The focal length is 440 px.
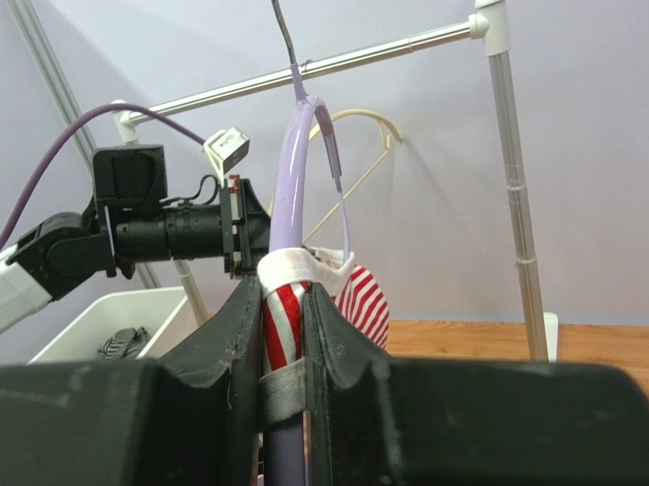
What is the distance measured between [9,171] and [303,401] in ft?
3.271

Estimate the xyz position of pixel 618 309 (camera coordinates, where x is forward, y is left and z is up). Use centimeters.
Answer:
(79.9, -50.9, -11.6)

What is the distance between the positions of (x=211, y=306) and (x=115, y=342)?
28.1cm

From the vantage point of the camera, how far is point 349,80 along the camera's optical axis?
75.2 cm

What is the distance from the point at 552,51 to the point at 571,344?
0.480m

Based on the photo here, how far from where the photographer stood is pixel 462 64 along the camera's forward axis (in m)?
0.688

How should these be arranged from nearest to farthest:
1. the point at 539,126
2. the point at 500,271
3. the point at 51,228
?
1. the point at 51,228
2. the point at 539,126
3. the point at 500,271

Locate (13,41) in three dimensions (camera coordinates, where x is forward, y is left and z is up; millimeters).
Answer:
(860, 661, 429)

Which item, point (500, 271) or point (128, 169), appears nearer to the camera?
point (128, 169)

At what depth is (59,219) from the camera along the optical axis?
406mm

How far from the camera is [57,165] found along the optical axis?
0.941 m

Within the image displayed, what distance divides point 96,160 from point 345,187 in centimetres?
52.9

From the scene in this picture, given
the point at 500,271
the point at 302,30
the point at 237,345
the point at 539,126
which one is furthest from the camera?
the point at 500,271

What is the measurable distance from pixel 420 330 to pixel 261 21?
660mm

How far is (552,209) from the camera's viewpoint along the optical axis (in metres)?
0.752

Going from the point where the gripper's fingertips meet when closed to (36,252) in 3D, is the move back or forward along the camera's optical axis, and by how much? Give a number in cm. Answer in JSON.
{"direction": "forward", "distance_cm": 22.9}

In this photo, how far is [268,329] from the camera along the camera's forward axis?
11.8 centimetres

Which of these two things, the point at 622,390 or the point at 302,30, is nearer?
the point at 622,390

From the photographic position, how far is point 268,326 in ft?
0.390

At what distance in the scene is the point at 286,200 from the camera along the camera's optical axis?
0.141 metres

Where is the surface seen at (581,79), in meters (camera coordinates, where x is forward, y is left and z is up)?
(0.653, -0.365, 0.234)

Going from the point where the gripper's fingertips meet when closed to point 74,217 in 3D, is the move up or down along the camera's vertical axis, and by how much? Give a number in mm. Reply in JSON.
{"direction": "up", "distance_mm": 42}

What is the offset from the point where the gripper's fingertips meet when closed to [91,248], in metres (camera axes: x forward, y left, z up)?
(0.243, 0.205, 0.011)

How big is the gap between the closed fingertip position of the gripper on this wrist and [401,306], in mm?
823

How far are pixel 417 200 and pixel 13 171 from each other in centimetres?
82.3

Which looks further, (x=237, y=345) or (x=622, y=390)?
(x=237, y=345)

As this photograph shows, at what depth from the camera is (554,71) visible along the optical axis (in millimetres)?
658
